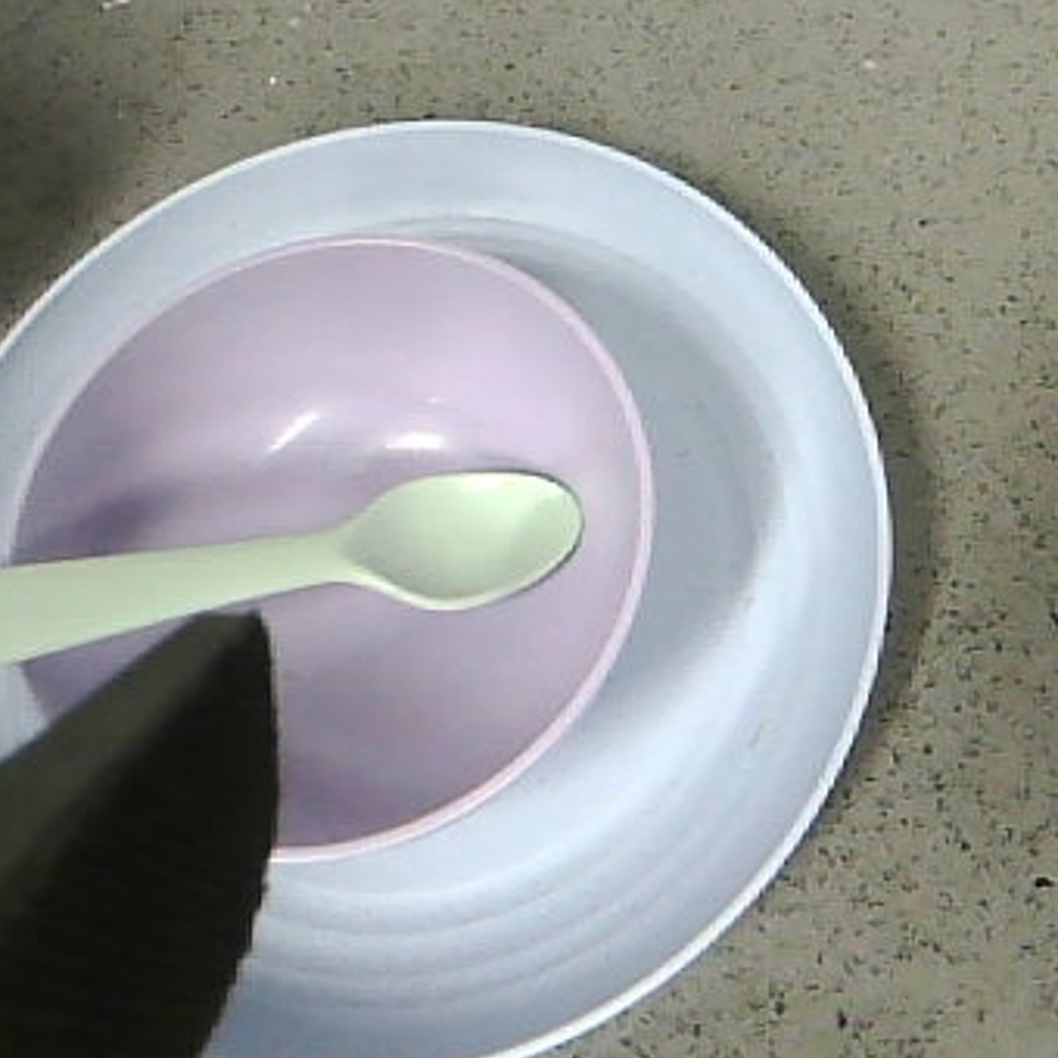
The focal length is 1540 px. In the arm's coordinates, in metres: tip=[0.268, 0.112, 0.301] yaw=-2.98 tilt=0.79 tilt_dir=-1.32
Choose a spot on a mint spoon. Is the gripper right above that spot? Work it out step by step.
Mint spoon: at (340, 555)
Where the gripper would land: (788, 919)
Error right in the picture ~ -0.094 m
Error up in the picture ~ 0.071 m
Picture right, in the arm's axes = (cos(yaw), sin(yaw)) = (cos(-2.98), sin(-2.98)) = (-0.987, -0.161)
Picture up, in the arm's axes = (-sin(yaw), cos(yaw)) = (0.161, -0.987)
Move = error right * picture right + error up * picture up = -0.094 * (-0.987, -0.161) + 0.071 * (0.161, -0.987) = (0.104, -0.055) m
Target = tip + move = (0.268, 0.112) + (0.104, -0.055) = (0.372, 0.057) m
Length of the move = sqrt(0.104**2 + (-0.055)**2) = 0.118 m
Lined up (within 0.02 m)? 0.118 >= 0.02, so no
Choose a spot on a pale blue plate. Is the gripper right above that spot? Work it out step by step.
Pale blue plate: at (757, 424)
Where the gripper would land: (788, 919)
Error right in the picture ~ -0.006 m
Error up in the picture ~ 0.111 m
Picture right, in the arm's axes = (cos(yaw), sin(yaw)) = (cos(-2.98), sin(-2.98)) = (-0.987, -0.161)
Picture up, in the arm's axes = (-sin(yaw), cos(yaw)) = (0.161, -0.987)
Move = error right * picture right + error up * picture up = -0.006 * (-0.987, -0.161) + 0.111 * (0.161, -0.987) = (0.024, -0.109) m
Target = tip + move = (0.268, 0.112) + (0.024, -0.109) = (0.292, 0.003) m
Length of the move = sqrt(0.024**2 + (-0.109)**2) = 0.112 m
Lined up (within 0.02 m)? 0.112 >= 0.02, so no
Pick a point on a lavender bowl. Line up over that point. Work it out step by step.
Lavender bowl: at (275, 399)
Where the gripper would land: (788, 919)
Error right in the picture ~ -0.121 m
Error up in the picture ~ 0.115 m
Picture right, in the arm's axes = (cos(yaw), sin(yaw)) = (cos(-2.98), sin(-2.98)) = (-0.987, -0.161)
Picture up, in the arm's axes = (-sin(yaw), cos(yaw)) = (0.161, -0.987)
Move = error right * picture right + error up * picture up = -0.121 * (-0.987, -0.161) + 0.115 * (0.161, -0.987) = (0.138, -0.094) m
Target = tip + move = (0.268, 0.112) + (0.138, -0.094) = (0.406, 0.018) m
Length of the move = sqrt(0.138**2 + (-0.094)**2) = 0.167 m
Already lined up (within 0.02 m)? 0.167 >= 0.02, so no
